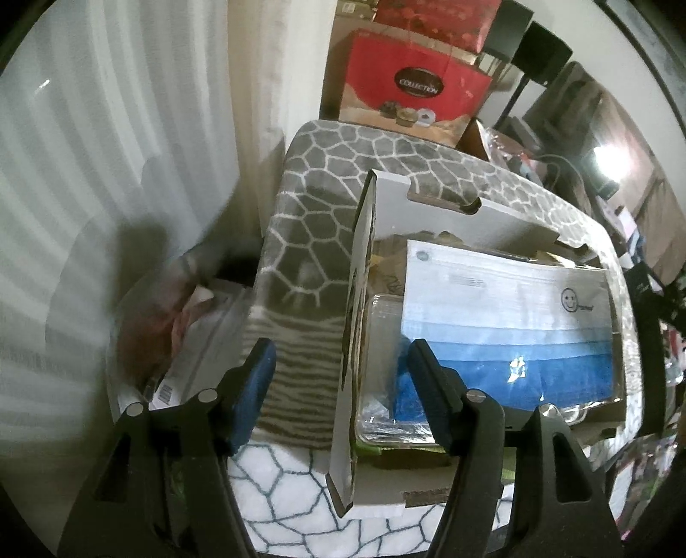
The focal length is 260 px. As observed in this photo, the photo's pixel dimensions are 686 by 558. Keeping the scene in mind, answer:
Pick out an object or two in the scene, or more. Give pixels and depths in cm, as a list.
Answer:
- blue-and-white pack (506, 326): 12.5 cm
- cardboard box (433, 206): 15.8 cm

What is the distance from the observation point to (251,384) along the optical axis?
0.084 metres

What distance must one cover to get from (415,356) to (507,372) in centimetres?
6.4

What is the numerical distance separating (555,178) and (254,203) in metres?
0.930

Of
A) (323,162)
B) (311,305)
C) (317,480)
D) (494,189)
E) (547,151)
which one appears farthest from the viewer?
(547,151)

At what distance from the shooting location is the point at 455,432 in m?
0.064

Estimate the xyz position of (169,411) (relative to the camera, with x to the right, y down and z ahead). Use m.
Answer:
(-0.056, 0.044, 0.065)

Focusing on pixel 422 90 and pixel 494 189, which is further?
pixel 422 90

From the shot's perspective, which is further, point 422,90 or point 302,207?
point 422,90

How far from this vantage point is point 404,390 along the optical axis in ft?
0.385

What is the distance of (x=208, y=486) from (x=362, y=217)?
147mm

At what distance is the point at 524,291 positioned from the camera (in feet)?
0.437

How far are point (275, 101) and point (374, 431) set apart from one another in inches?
12.33

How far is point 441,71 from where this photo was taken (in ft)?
1.371

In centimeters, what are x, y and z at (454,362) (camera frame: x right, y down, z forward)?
(5.7, 4.3, 12.0)

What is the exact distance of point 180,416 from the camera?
0.210ft

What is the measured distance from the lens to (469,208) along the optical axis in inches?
6.32

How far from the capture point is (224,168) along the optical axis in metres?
0.329
